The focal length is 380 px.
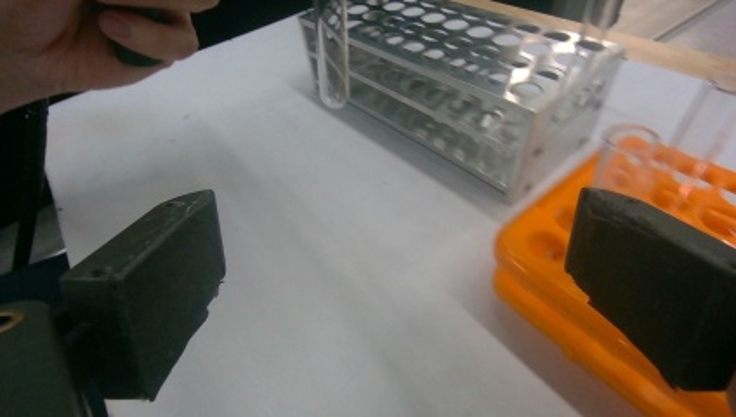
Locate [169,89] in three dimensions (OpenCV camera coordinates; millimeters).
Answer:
(-224, -134, 424)

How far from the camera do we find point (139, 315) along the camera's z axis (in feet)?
0.208

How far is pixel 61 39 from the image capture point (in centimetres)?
18.5

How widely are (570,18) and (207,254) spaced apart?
5.747 ft

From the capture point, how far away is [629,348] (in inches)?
5.60

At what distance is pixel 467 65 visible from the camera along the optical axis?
0.246 meters

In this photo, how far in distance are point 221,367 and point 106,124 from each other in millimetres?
314

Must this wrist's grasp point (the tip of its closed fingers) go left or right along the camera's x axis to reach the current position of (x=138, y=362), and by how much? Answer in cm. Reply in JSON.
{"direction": "left", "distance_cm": 4.7}

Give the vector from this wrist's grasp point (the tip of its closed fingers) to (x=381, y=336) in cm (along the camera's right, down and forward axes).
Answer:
(-0.2, 6.2, 8.9)

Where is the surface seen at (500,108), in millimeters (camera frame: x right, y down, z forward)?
(81, -60, 228)

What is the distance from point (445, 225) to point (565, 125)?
0.100 metres

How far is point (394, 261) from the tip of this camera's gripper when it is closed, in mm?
126

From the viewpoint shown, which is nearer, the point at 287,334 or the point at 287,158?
the point at 287,334

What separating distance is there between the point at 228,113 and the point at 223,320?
0.759 feet

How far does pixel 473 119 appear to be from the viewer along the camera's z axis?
0.253 m

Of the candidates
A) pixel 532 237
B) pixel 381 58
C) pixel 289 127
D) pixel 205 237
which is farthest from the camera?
pixel 289 127

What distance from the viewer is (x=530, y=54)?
24.5 centimetres

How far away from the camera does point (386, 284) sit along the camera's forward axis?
0.224 meters

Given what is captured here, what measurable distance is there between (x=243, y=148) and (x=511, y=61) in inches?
8.87

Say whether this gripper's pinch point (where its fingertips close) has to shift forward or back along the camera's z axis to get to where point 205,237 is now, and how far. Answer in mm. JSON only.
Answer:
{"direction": "back", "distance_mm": 29}

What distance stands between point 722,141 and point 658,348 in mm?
118

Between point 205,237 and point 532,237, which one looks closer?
point 205,237

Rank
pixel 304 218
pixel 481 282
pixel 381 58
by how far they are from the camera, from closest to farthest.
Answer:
pixel 481 282 → pixel 304 218 → pixel 381 58

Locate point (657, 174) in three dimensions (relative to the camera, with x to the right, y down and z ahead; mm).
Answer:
(129, -15, 166)

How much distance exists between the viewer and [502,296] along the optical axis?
0.633 ft

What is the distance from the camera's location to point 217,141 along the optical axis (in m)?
0.344

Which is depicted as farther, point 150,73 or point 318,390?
point 150,73
